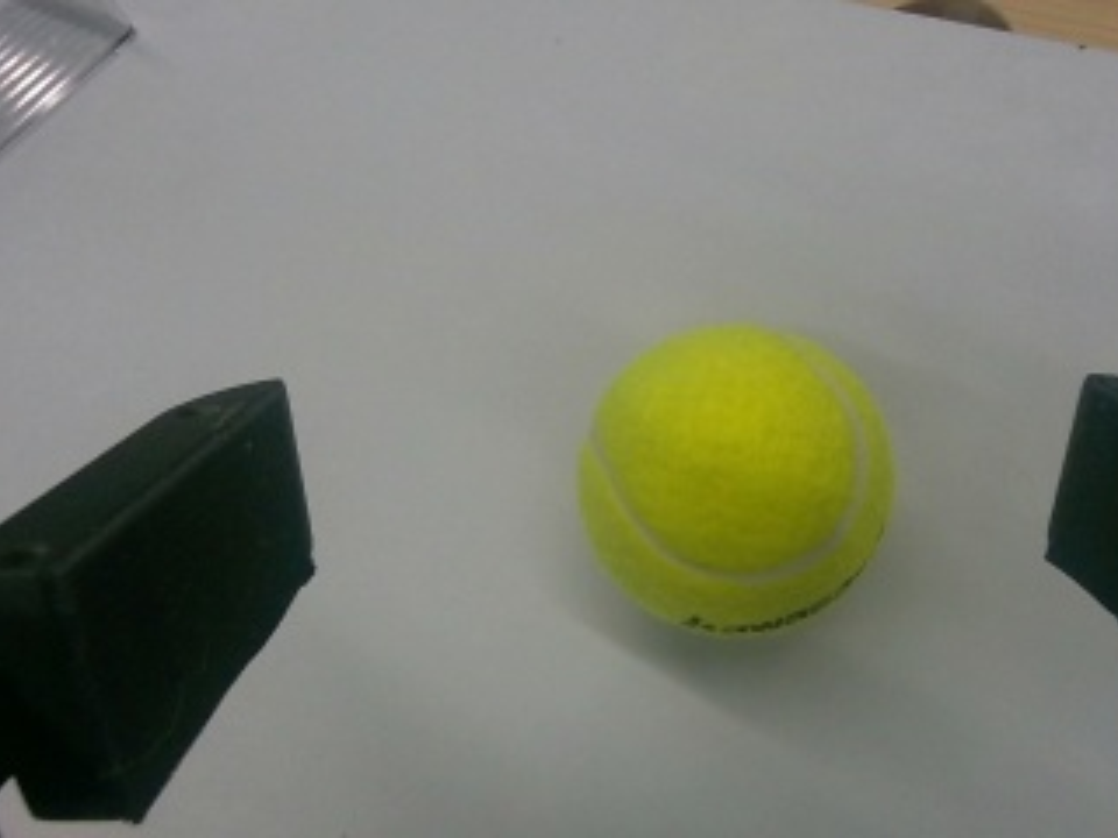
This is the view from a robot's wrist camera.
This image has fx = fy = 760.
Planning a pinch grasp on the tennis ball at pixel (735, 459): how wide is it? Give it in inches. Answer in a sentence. Side to side, the width of the tennis ball at pixel (735, 459) is about 2.4 in.
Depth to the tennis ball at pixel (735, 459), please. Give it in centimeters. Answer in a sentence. From where the picture was taken, the tennis ball at pixel (735, 459) is about 13.4 cm away.
